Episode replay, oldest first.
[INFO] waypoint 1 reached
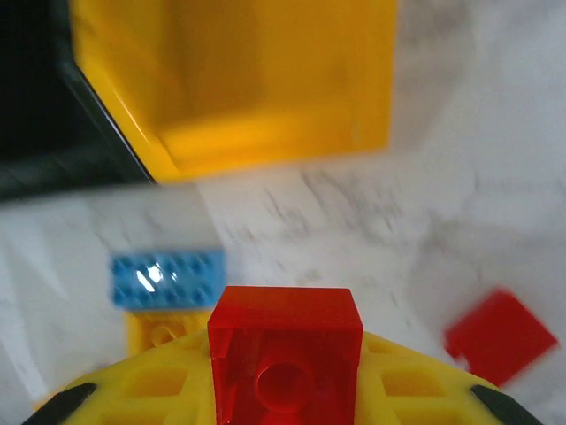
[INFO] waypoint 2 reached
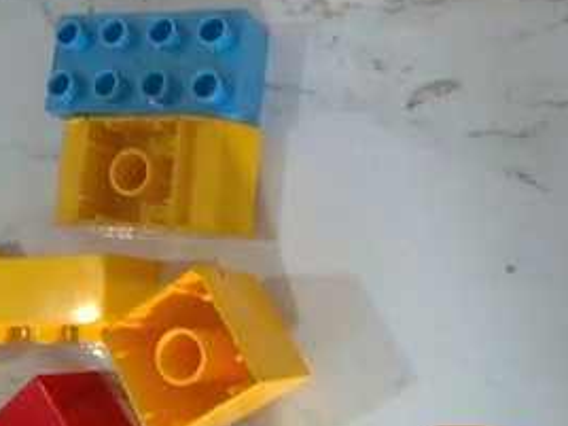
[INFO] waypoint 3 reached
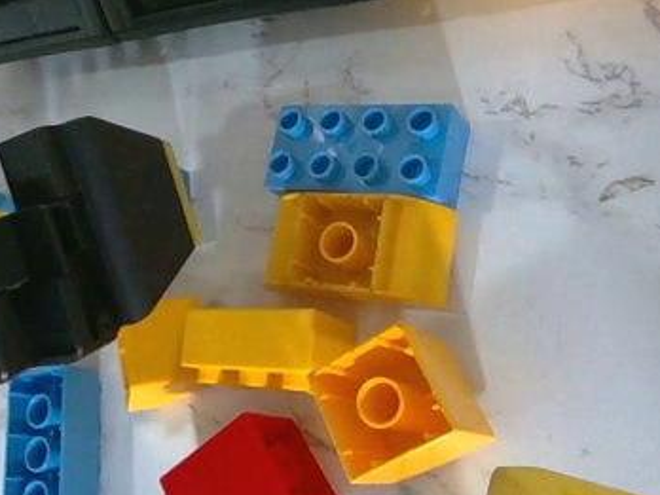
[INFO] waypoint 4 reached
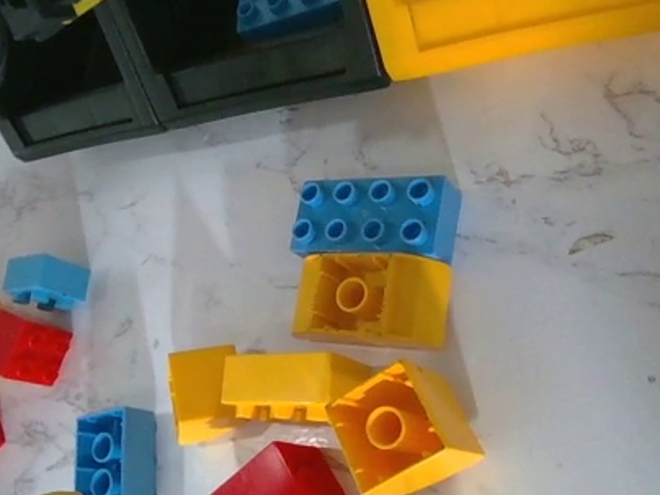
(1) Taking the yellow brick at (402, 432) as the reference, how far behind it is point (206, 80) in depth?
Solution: 3.9 inches
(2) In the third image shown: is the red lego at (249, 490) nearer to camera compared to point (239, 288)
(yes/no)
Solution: yes
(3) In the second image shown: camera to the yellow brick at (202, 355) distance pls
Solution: 7.8 inches
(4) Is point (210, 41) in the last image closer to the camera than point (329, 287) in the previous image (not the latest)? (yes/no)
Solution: no
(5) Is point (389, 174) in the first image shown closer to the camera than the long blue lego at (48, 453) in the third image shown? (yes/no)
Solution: yes
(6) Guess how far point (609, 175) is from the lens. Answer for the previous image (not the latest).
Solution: 9.1 inches
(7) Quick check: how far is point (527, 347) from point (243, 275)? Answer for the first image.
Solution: 5.8 inches
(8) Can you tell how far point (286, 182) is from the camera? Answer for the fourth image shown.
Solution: 12.0 inches
